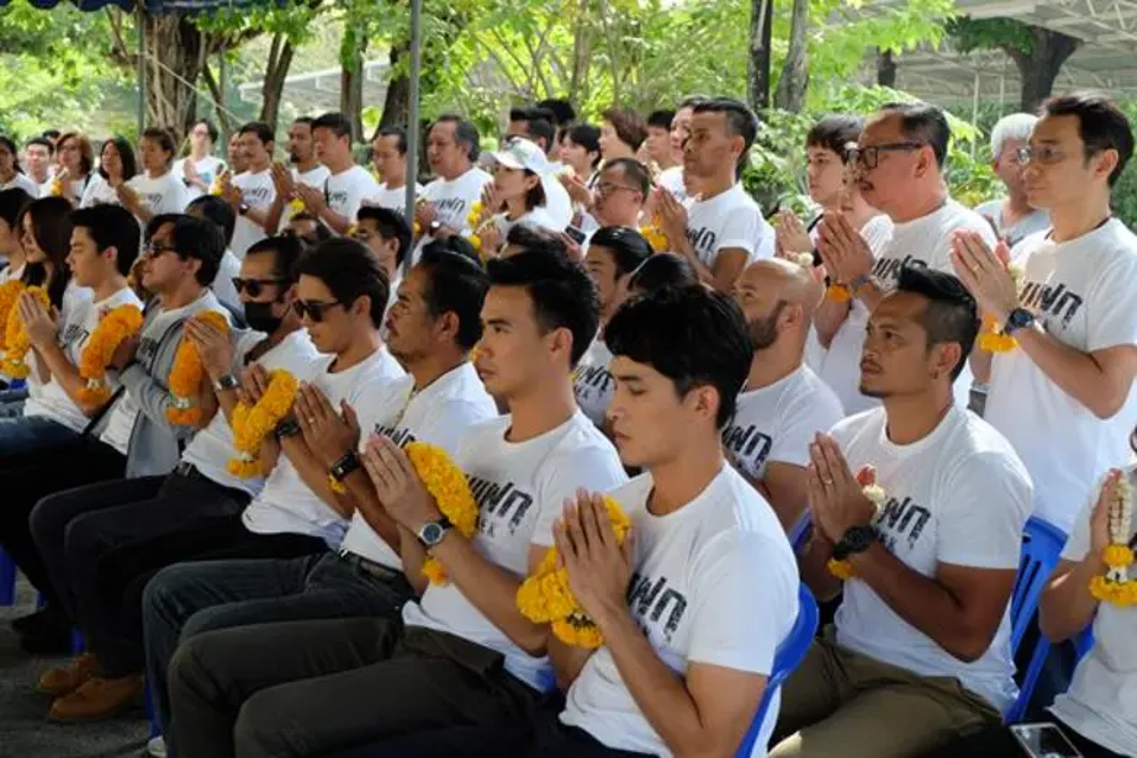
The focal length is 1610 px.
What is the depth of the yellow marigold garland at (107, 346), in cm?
460.0
